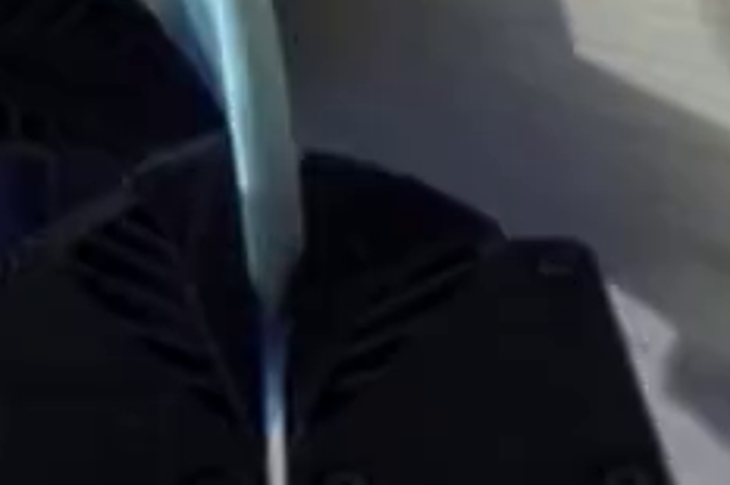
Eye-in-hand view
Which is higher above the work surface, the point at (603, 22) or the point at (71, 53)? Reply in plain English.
The point at (71, 53) is higher.
